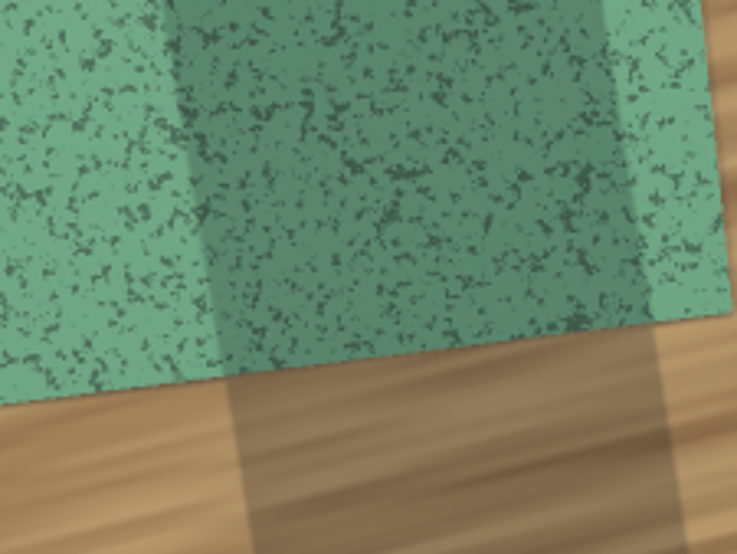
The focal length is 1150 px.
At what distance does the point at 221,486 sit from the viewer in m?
0.168

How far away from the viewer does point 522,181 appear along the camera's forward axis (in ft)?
0.504

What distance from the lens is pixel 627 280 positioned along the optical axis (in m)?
0.155

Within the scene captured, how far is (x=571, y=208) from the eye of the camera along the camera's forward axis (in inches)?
6.05
